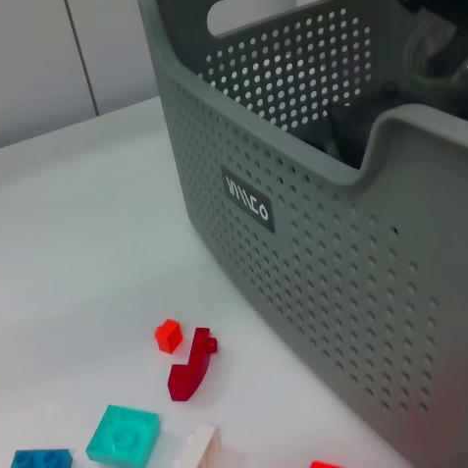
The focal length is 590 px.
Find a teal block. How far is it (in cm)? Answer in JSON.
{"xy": [127, 433], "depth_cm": 33.3}
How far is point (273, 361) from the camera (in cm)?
36.4
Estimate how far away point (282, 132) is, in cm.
25.9
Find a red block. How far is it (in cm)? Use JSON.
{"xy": [185, 377], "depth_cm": 35.1}
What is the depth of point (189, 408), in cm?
35.0
